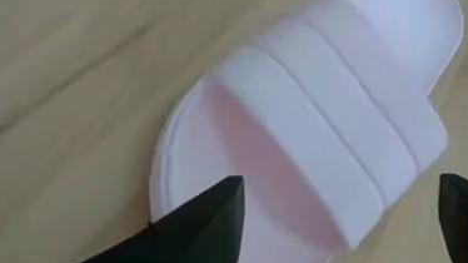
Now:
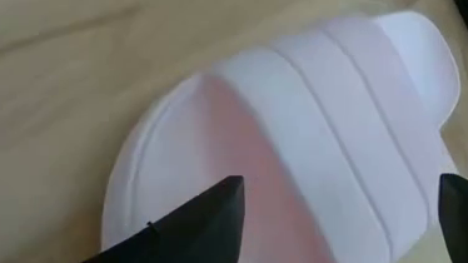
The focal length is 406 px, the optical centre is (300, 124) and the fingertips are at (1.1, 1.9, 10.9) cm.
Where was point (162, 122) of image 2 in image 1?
[179, 128]
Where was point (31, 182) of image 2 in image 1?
[94, 186]
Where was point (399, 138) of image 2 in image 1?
[384, 104]
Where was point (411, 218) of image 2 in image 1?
[397, 167]
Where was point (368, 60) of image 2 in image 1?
[342, 37]
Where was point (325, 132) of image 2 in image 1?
[316, 116]
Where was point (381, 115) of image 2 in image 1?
[365, 90]
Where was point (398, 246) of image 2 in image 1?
[389, 192]
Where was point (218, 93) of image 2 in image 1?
[220, 97]
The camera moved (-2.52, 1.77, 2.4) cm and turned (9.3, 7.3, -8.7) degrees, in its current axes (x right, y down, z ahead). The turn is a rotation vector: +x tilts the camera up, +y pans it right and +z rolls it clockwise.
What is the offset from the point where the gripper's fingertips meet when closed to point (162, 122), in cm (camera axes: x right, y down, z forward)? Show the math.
In image 1: (179, 128)
Lens distortion: small
Without the rotation = (179, 128) rotated by (-9.3, -7.3, 8.7) degrees = (114, 173)
Disparity in y = 173 - 122 = 51 px
Pixels from centre = 173 - 124 = 49 px
Depth = (focal length × move down - pixels from centre × move ahead) / disparity = (406 × 1.77 - 49 × 2.4) / 51 = (718.62 - 117.6) / 51 = 601.02 / 51 = 11.8 cm
Right of the camera = (x - centre x) × depth / focal length = (162 - 300) × 11.8 / 406 = -4.0 cm
Down from the camera = (y - centre y) × depth / focal length = (122 - 124) × 11.8 / 406 = -0.1 cm
Offset = (right, down, depth) - fingertips = (-4.0, -0.1, 11.8) - (1.1, 1.9, 10.9) = (-5.1, -2.0, 0.9) cm
Between the fingers? no
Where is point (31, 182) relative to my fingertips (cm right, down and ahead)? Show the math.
In image 1: (94, 186)
Lens distortion: small
Without the rotation = (94, 186) rotated by (-9.3, -7.3, 8.7) degrees = (2, 223)
Disparity in y = 223 - 182 = 41 px
Pixels from centre = 223 - 124 = 99 px
Depth = (focal length × move down - pixels from centre × move ahead) / disparity = (406 × 1.77 - 99 × 2.4) / 41 = (718.62 - 237.6) / 41 = 481.02 / 41 = 11.7 cm
Right of the camera = (x - centre x) × depth / focal length = (31 - 300) × 11.7 / 406 = -7.8 cm
Down from the camera = (y - centre y) × depth / focal length = (182 - 124) × 11.7 / 406 = 1.7 cm
Offset = (right, down, depth) - fingertips = (-7.8, 1.7, 11.7) - (1.1, 1.9, 10.9) = (-8.9, -0.2, 0.8) cm
Between the fingers? no
